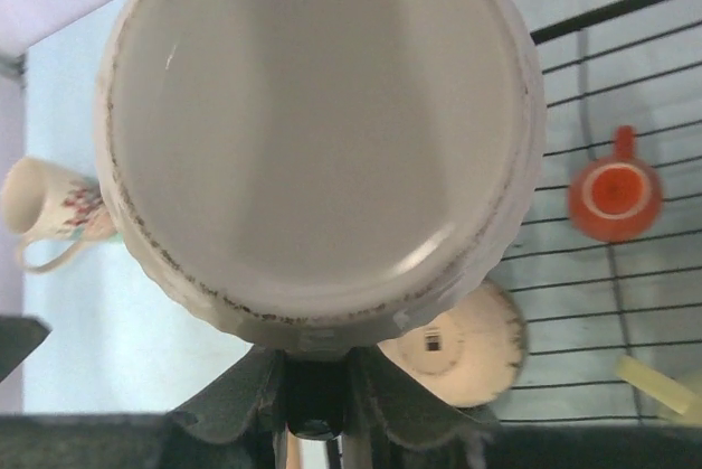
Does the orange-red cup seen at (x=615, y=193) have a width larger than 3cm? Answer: Yep
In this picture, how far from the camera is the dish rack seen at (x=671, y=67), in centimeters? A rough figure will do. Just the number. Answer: 37
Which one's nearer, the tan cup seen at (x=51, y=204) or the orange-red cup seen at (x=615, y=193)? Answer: orange-red cup
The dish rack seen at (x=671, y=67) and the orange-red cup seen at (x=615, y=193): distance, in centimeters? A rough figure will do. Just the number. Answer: 14
